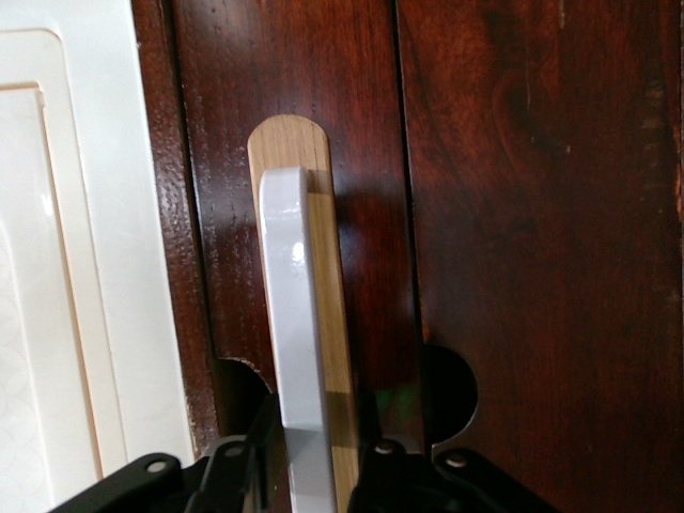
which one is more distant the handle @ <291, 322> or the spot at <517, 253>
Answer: spot at <517, 253>
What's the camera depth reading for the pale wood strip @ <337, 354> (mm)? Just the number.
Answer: 145
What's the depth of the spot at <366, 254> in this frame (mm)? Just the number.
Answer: 153
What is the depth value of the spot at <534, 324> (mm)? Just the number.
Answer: 153
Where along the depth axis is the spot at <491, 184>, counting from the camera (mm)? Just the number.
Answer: 147
